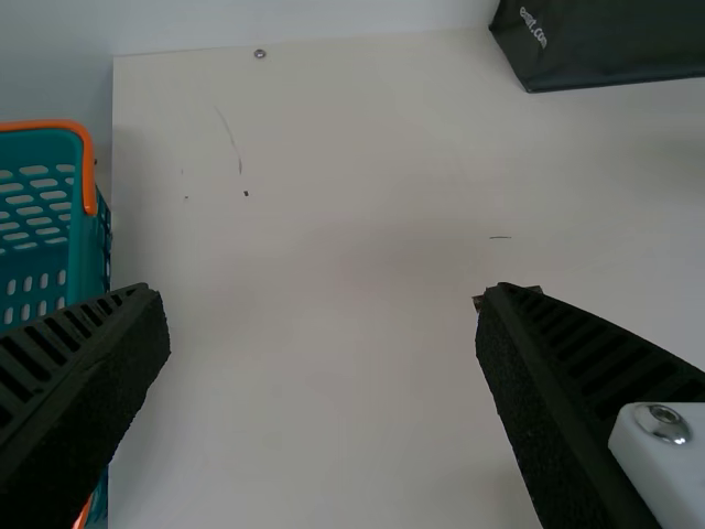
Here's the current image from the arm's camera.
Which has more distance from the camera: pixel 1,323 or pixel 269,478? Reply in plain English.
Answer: Pixel 1,323 is more distant.
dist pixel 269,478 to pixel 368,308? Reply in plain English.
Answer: It's about 155 millimetres.
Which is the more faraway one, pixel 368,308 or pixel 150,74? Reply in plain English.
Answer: My answer is pixel 150,74.
